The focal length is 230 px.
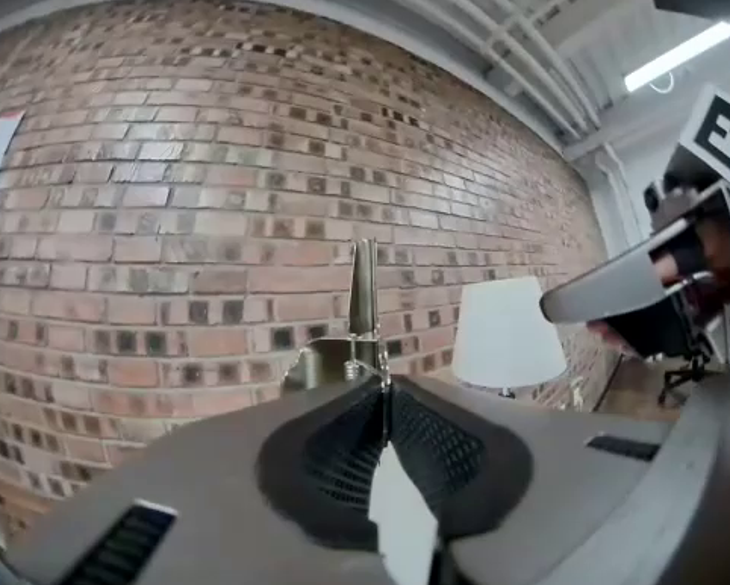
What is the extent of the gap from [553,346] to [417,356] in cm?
33.3

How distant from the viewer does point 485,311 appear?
358 mm

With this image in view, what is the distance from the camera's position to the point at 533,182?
108.1 cm

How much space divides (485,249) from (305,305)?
26.05 inches

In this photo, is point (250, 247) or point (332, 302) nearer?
point (250, 247)

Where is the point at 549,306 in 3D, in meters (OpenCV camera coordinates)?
(0.126, 0.013, 0.132)

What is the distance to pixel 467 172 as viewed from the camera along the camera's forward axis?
0.786m

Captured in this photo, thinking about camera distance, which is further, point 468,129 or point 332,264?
point 468,129

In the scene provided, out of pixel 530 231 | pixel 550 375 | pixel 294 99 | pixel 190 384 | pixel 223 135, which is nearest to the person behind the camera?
pixel 550 375

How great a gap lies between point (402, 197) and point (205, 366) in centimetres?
64.1

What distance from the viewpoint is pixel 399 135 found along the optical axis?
25.76 inches

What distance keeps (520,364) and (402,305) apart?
326mm

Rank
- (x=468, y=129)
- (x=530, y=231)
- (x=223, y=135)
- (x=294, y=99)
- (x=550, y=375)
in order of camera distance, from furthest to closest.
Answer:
1. (x=530, y=231)
2. (x=468, y=129)
3. (x=294, y=99)
4. (x=223, y=135)
5. (x=550, y=375)

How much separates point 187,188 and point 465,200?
85.0 cm

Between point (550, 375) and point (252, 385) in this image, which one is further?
point (252, 385)

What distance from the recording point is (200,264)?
40.4 cm

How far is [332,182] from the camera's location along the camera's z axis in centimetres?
53.9

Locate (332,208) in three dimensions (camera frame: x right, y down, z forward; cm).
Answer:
(-8.2, -20.6, 53.4)

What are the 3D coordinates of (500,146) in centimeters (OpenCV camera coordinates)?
(73.4, -77.5, 96.2)

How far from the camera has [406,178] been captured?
64.4 centimetres

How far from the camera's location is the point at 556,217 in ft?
3.823

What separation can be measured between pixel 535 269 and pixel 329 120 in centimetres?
106.8

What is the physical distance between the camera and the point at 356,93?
602 mm
